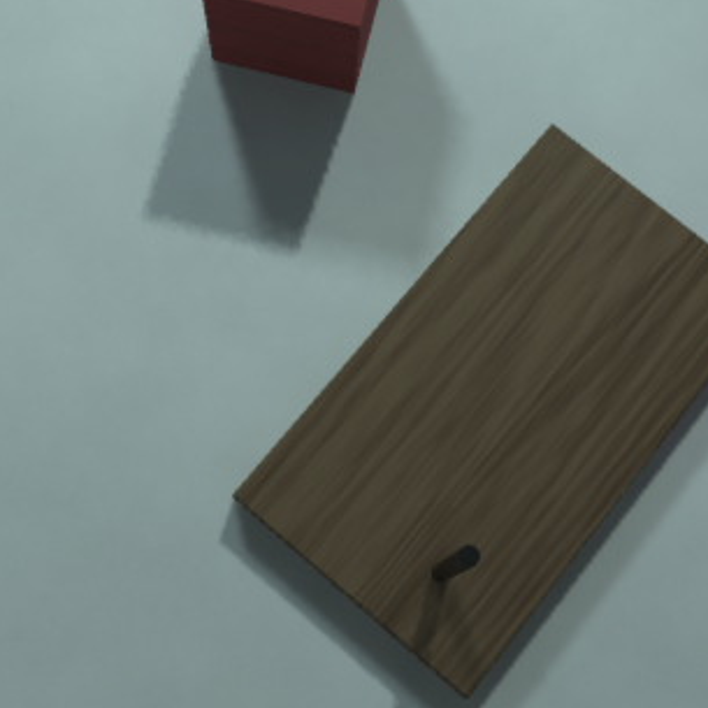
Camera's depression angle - 77 deg
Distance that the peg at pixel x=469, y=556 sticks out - 6.5 centimetres
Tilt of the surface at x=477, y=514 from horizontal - 0 deg
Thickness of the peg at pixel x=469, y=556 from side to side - 0.5 centimetres
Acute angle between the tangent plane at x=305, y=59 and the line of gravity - 0 deg
